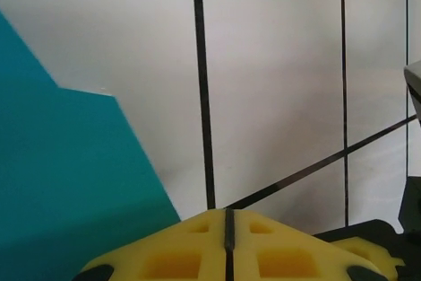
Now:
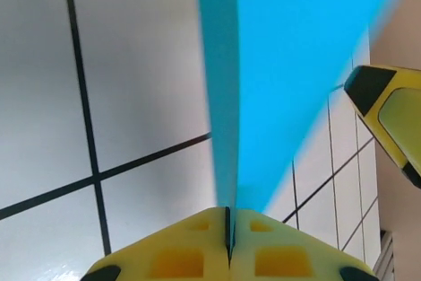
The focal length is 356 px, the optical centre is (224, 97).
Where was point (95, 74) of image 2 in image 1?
[219, 76]
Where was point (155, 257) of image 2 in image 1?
on the gripper
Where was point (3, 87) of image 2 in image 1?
[109, 93]
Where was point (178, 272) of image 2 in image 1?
on the gripper
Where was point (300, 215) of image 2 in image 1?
hidden
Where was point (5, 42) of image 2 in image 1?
[116, 28]
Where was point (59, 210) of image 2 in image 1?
hidden
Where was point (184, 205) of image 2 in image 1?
hidden
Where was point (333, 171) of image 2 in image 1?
out of view
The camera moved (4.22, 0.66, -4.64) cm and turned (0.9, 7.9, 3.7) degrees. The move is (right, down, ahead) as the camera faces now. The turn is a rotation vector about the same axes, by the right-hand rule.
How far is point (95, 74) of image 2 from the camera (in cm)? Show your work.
Match in image 1: (219, 76)
Lens distortion: small
Corrected for the turn = (219, 76) rotated by (-0.9, -7.9, -3.7) degrees = (168, 83)
Disparity in x = 168 - 95 = 73 px
Pixels from centre = 168 - 224 = -56 px
Depth = (focal length * move right - pixels from centre * move ahead) / disparity = (356 * 4.22 - (-56) * (-4.64)) / 73 = (1502.32 - 259.84) / 73 = 1242.48 / 73 = 17.0 cm
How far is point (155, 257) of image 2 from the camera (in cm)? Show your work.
Match in image 1: it moves with the camera, so can't triangulate
Depth ≈ 6.9 cm
